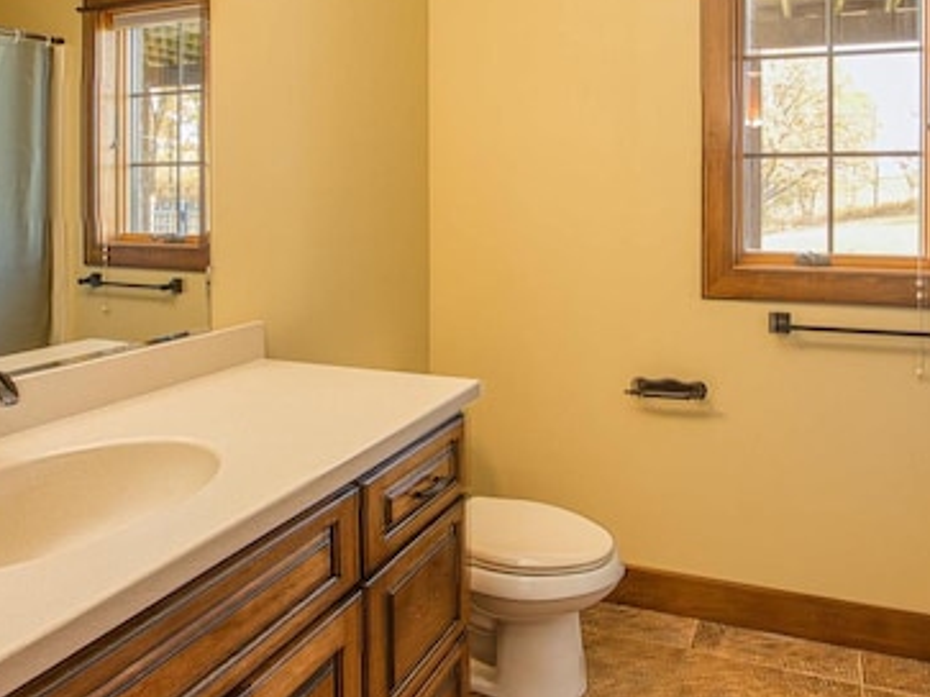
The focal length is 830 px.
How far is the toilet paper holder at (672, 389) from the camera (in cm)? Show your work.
Edge pixels: (628, 386), (708, 391)
True size ~ 24.3 cm
Apparent size = sqrt((708 - 628)**2 + (391 - 386)**2) = 80 px
Distance = focal length * true size / apparent size = 830 * 24.3 / 80 = 252.1 cm
